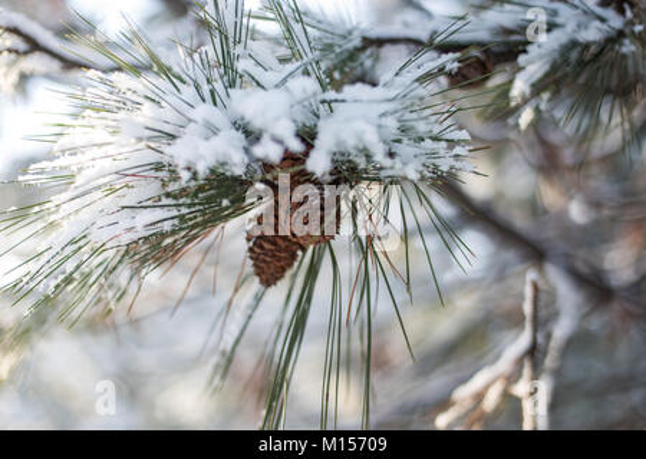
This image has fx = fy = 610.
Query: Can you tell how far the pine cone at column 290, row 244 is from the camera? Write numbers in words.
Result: Thirty-six centimetres
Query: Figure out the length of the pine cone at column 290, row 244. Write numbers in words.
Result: Eight centimetres
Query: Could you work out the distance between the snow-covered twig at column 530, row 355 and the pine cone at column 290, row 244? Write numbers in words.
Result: Twenty-five centimetres
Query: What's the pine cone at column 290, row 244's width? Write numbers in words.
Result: Five centimetres
